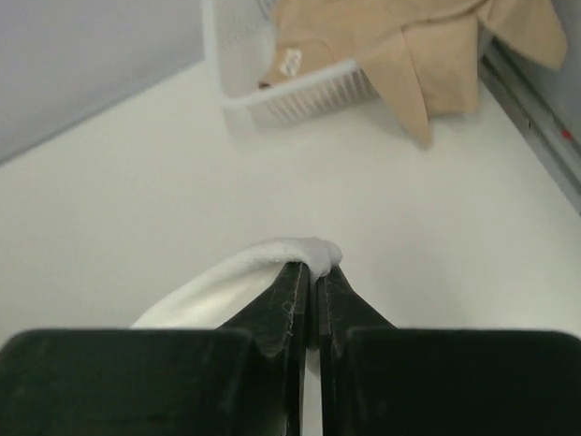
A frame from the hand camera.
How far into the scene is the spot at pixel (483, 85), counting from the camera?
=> The estimated depth of the spot at pixel (483, 85) from the camera is 17.8 inches.
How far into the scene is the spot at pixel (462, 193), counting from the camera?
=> The estimated depth of the spot at pixel (462, 193) from the camera is 16.5 inches.
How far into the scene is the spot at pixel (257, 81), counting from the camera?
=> The estimated depth of the spot at pixel (257, 81) from the camera is 21.6 inches.
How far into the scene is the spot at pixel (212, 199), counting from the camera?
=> The estimated depth of the spot at pixel (212, 199) from the camera is 20.9 inches.
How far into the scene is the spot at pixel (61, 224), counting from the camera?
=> The estimated depth of the spot at pixel (61, 224) from the camera is 24.0 inches.
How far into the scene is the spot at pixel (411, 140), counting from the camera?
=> The estimated depth of the spot at pixel (411, 140) from the camera is 18.2 inches.
